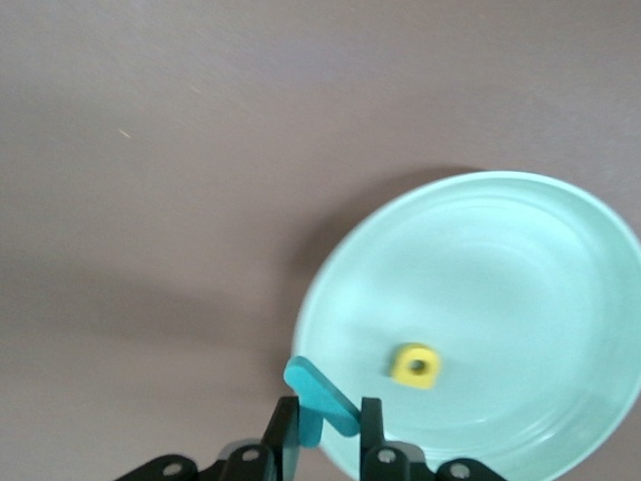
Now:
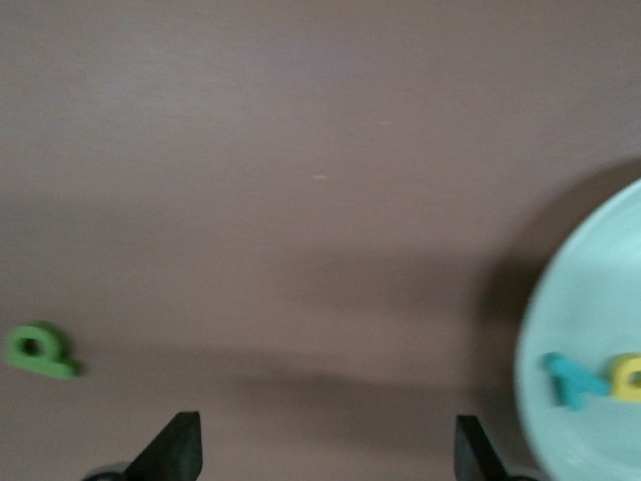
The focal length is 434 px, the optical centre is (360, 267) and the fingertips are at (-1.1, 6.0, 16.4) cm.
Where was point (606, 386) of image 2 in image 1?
[389, 368]
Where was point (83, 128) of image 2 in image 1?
out of view
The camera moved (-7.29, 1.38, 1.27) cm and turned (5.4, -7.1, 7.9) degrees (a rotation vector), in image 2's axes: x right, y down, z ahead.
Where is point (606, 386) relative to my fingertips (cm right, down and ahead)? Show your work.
Match in image 1: (389, 368)
Lens distortion: small
Corrected for the turn = (389, 368) rotated by (-5.4, 7.1, -7.9) degrees = (462, 405)
Disparity in x = 462 − 606 = -144 px
Pixels from centre = 462 − 360 = 102 px
Depth = (focal length × move right − pixels from centre × move ahead) ÷ disparity = (434 × (-7.29) − 102 × 1.27) ÷ (-144) = (-3163.86 − 129.54) ÷ (-144) = -3293.4 ÷ (-144) = 22.9 cm
Right of the camera ≈ 13.2 cm
Down from the camera ≈ 6.4 cm
From the fingertips = (right, down, depth) − fingertips = (13.2, 6.4, 22.9) − (-1.1, 6.0, 16.4) = (14.3, 0.4, 6.5) cm
Between the fingers? no
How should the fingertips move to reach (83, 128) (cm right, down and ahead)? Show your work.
Match in image 1: out of view, so can't triangulate
Estimated depth ≈ 20.3 cm
Right of the camera ≈ -13.1 cm
Down from the camera ≈ -6.6 cm
From the fingertips = (right, down, depth) − fingertips = (-13.1, -6.6, 20.3) − (-1.1, 6.0, 16.4) = (-12.0, -12.6, 3.9) cm
Between the fingers? no
